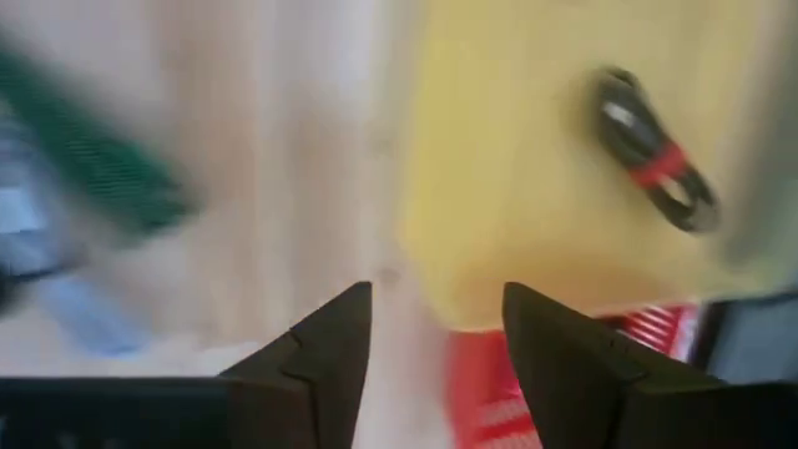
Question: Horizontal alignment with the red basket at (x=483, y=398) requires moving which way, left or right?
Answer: right

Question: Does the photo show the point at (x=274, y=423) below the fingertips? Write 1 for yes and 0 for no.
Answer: 1

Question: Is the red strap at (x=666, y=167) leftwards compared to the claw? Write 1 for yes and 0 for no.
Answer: 0

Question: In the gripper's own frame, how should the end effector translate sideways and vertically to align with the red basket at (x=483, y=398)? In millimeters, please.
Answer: right: 33, down: 104

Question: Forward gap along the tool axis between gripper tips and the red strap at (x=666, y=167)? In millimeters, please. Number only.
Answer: 142

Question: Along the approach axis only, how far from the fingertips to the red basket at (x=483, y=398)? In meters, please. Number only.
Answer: 0.072

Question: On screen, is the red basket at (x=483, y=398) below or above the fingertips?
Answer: below

